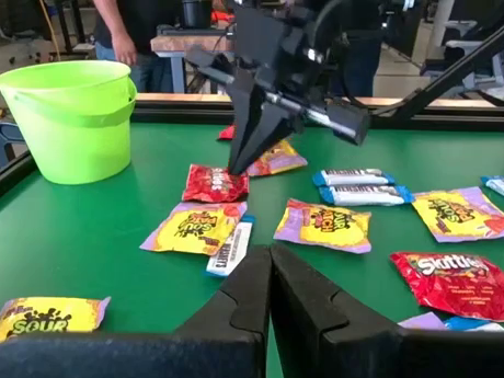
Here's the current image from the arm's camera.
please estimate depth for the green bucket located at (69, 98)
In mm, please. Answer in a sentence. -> The green bucket located at (69, 98) sits 352 millimeters from the camera.
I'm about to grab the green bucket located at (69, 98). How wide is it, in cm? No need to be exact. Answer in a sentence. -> To grasp the green bucket located at (69, 98), the gripper must open about 12 centimeters.
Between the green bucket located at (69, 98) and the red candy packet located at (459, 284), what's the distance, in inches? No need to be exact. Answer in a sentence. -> The green bucket located at (69, 98) and the red candy packet located at (459, 284) are 15 inches apart.
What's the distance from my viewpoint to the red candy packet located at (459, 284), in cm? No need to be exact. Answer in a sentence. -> The red candy packet located at (459, 284) is at a depth of 26 centimeters.
